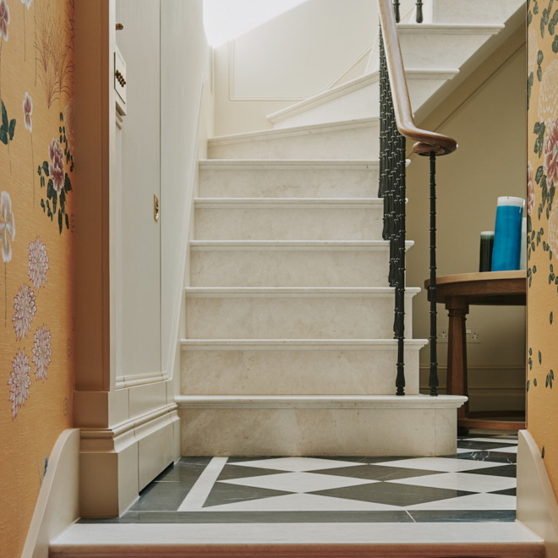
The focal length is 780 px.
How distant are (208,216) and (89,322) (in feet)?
5.83

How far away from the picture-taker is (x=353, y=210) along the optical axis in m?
3.30

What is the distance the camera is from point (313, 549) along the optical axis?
1.35 meters

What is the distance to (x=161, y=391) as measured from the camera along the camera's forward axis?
2.22m

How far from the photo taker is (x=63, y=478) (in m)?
1.49

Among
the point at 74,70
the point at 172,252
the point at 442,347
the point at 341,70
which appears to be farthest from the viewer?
the point at 341,70

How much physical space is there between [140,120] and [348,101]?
2.18 metres

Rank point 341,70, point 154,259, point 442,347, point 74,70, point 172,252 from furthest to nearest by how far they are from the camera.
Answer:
point 341,70 > point 442,347 > point 172,252 > point 154,259 > point 74,70

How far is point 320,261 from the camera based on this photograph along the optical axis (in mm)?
3089

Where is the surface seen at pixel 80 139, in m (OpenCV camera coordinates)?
(-0.41, -0.29, 1.62)

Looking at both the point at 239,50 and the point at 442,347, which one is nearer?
the point at 442,347

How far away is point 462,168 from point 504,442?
162 centimetres

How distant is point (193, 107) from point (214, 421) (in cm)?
158

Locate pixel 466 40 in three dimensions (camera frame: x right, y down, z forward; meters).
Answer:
(0.85, -1.09, 3.52)

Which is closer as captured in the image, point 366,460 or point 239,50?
point 366,460

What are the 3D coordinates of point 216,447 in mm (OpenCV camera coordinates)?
(-201, 539, 2501)

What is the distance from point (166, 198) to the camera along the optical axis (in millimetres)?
2520

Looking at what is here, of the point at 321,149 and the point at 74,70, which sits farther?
the point at 321,149

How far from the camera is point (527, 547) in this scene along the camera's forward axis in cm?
134

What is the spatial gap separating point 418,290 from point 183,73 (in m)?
1.26

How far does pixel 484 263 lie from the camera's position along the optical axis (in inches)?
128

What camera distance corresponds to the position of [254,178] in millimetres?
3608

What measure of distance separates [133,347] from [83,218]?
42 cm
